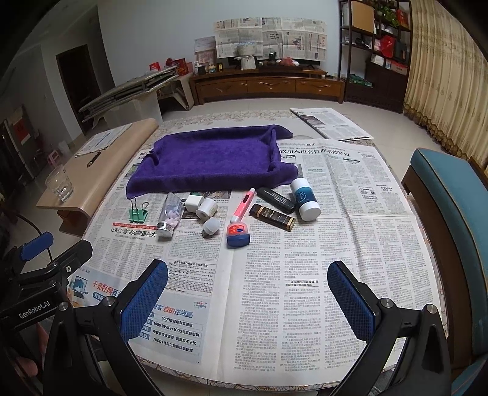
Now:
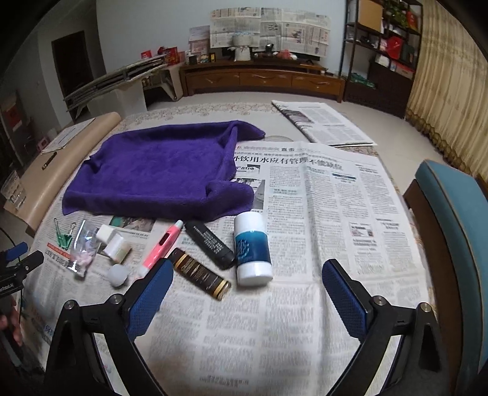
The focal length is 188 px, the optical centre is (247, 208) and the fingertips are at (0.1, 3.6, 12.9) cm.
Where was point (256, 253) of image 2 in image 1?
[310, 197]
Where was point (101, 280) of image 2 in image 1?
[190, 236]
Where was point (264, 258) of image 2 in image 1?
[315, 200]
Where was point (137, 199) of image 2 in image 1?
[218, 175]
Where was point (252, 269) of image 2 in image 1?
[310, 205]
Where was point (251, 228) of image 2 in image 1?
[304, 185]
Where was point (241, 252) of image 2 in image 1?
[301, 198]
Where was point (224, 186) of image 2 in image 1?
[282, 165]
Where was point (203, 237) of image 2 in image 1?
[272, 195]
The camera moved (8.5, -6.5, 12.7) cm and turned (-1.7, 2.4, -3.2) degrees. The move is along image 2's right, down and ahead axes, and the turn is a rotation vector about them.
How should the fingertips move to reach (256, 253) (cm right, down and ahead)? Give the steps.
Same point in image 1: (310, 197)
Lens distortion: small
Without the rotation = (310, 197) rotated by (1.7, -2.4, 3.2) degrees = (302, 195)
Disparity in y = 195 - 253 = -58 px
Pixels from centre = 195 - 208 = -13 px
Depth = (focal length * move down - pixels from centre * move ahead) / disparity = (188 * (-6.5) - (-13) * 12.7) / (-58) = (-1222 - (-165.1)) / (-58) = -1056.9 / (-58) = 18.2 cm
Right of the camera = (x - centre x) * depth / focal length = (256 - 247) * 18.2 / 188 = 0.9 cm
Down from the camera = (y - centre y) * depth / focal length = (253 - 208) * 18.2 / 188 = 4.4 cm
Offset = (right, down, depth) - fingertips = (0.9, 4.4, 18.2) - (0.1, 3.6, 12.9) = (0.8, 0.8, 5.3) cm
Between the fingers? no
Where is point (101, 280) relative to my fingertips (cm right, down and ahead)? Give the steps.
Same point in image 1: (190, 236)
Lens distortion: too large to triangulate
Estimated depth ≈ 18.3 cm
Right of the camera ≈ -19.8 cm
Down from the camera ≈ 9.8 cm
Offset = (right, down, depth) - fingertips = (-19.8, 9.8, 18.3) - (0.1, 3.6, 12.9) = (-19.9, 6.2, 5.4) cm
Between the fingers? no
